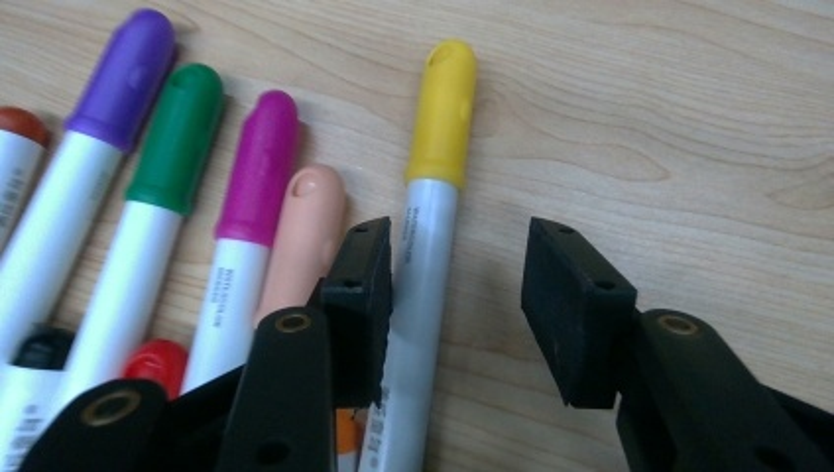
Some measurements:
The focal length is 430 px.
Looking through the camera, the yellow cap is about 12 cm away.
